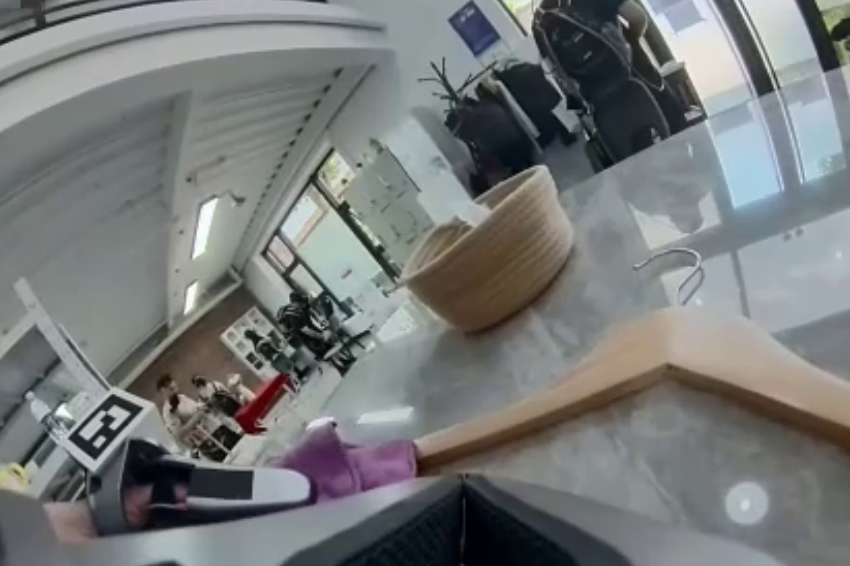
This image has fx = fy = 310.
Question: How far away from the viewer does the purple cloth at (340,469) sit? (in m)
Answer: Approx. 0.18m.

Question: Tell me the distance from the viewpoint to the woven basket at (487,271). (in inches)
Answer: Approx. 11in.

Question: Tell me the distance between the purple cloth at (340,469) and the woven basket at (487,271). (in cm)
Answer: Approx. 20cm.

